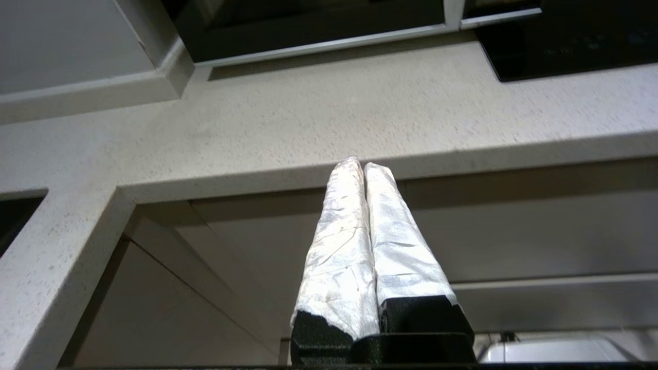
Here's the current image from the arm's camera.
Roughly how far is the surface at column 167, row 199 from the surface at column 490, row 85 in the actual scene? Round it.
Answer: 44 cm
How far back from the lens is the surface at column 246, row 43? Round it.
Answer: 49 cm
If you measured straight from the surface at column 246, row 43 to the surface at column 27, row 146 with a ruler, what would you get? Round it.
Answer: 40 cm
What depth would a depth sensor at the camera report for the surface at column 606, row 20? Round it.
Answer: 44 cm
